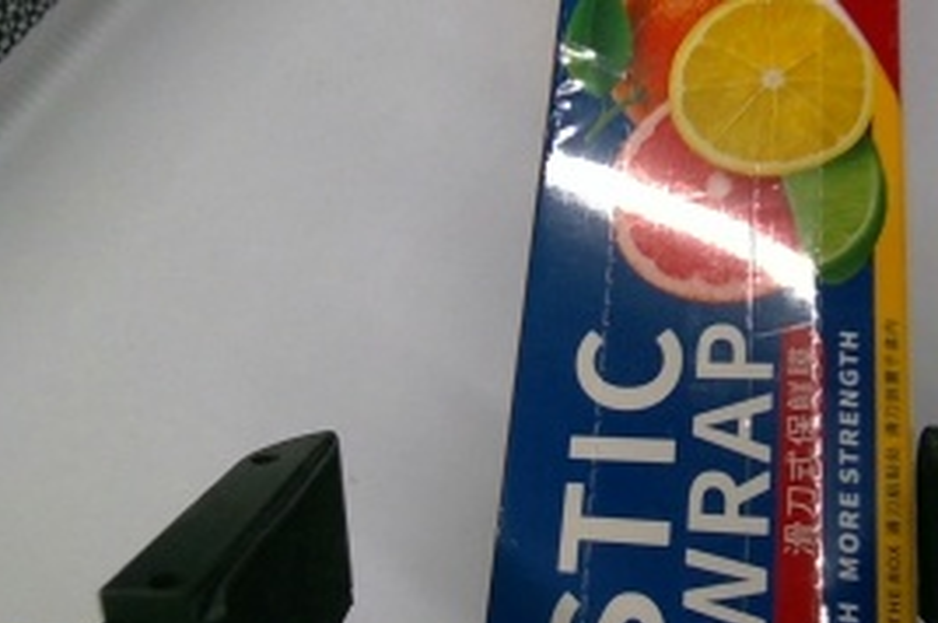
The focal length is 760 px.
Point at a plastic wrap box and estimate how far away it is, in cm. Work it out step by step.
Position in the image: (705, 453)
Edges: (512, 420), (908, 420)
Size in pixels = 908 - 512 = 396 px
Actual size ≈ 5.0 cm
Distance from the camera = focal length × actual size / size in pixels = 760 × 5.0 / 396 = 9.6 cm
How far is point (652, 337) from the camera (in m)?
0.104
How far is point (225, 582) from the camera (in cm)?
6.6
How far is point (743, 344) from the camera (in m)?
0.101
